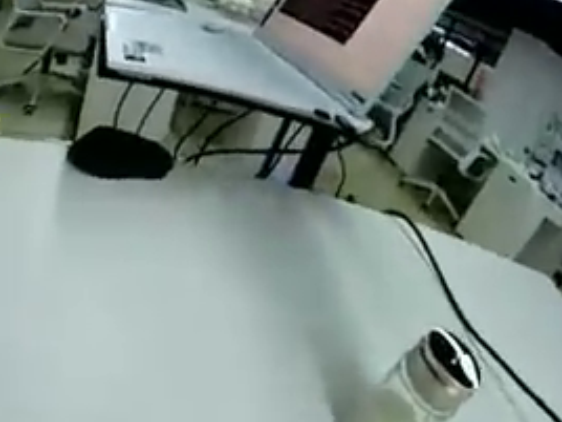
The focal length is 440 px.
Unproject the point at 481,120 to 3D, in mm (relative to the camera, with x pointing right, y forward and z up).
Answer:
(1661, 3328, 800)

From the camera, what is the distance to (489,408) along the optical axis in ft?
1.226

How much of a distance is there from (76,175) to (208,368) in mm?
226

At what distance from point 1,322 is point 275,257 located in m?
0.244

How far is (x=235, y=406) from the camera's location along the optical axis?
0.241 meters

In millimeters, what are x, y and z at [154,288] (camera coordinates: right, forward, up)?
(-87, 293, -53)

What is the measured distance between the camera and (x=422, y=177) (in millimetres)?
3875

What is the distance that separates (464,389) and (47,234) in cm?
29.4

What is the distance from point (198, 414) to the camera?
0.735 ft

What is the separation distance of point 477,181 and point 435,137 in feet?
1.650

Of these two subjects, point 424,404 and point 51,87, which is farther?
point 51,87

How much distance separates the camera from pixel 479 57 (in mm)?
5116

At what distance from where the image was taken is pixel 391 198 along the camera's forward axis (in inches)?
131.30

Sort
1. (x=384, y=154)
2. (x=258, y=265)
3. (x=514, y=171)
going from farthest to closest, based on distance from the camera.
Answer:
(x=384, y=154) > (x=514, y=171) > (x=258, y=265)

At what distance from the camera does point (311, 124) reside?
16.74 inches

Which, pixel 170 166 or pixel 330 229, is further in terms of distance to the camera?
pixel 330 229

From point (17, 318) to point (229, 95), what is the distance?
10.23 inches

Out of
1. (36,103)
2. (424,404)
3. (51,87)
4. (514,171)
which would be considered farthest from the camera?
(514,171)

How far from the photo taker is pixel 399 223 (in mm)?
626

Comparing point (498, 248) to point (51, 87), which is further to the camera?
point (498, 248)

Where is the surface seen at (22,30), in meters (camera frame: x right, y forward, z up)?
(-1.326, 2.045, 1.106)

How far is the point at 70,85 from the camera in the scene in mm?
2603

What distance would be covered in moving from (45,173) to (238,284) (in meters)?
0.199
